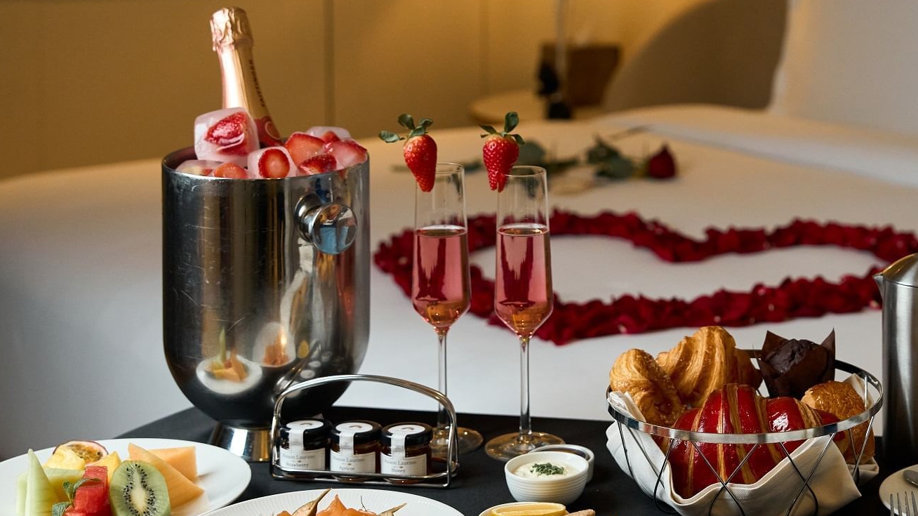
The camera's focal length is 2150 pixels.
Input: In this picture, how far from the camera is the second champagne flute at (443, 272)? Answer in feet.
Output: 6.0
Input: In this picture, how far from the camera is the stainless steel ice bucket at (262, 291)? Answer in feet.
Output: 5.9
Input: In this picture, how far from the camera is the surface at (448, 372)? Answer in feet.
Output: 7.3
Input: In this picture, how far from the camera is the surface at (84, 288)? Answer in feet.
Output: 8.4
